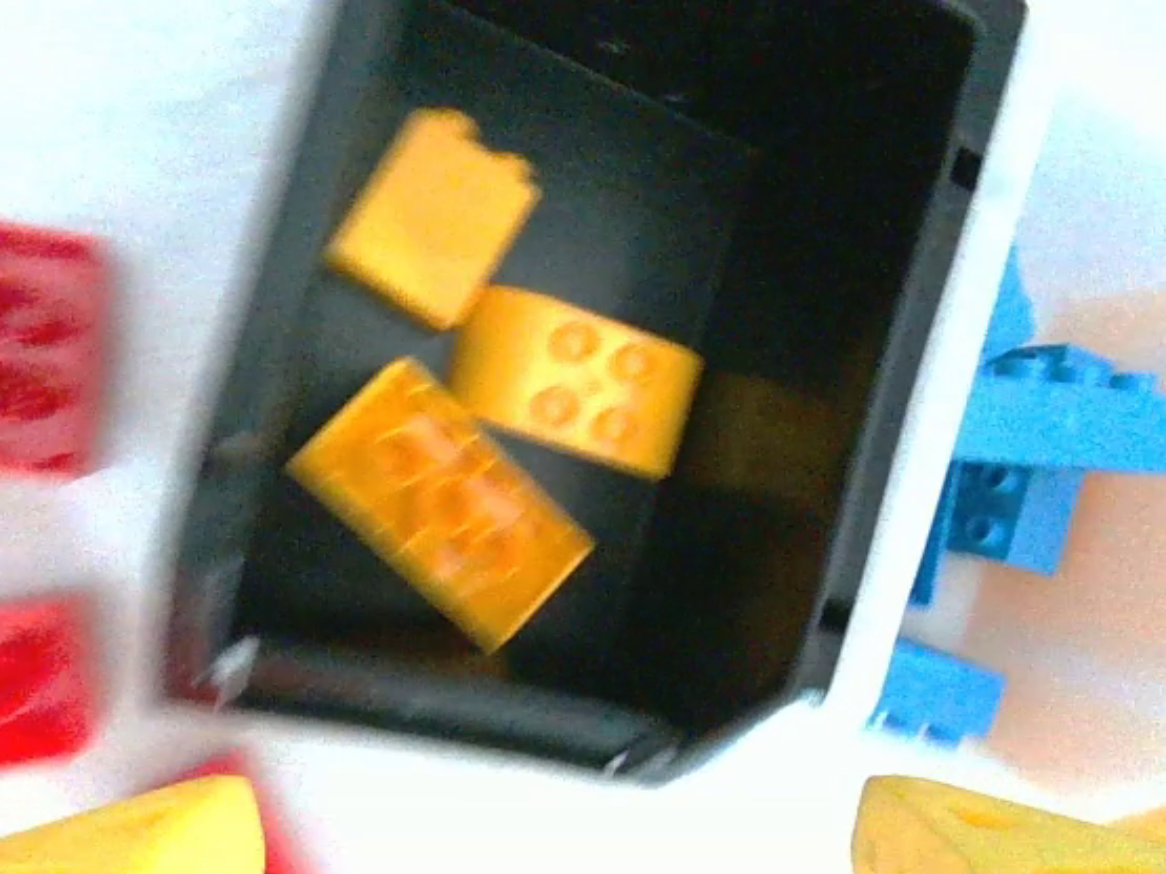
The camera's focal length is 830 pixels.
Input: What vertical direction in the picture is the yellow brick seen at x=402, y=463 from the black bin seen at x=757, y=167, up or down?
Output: Down
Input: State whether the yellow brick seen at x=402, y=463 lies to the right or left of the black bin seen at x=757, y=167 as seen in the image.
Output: Left
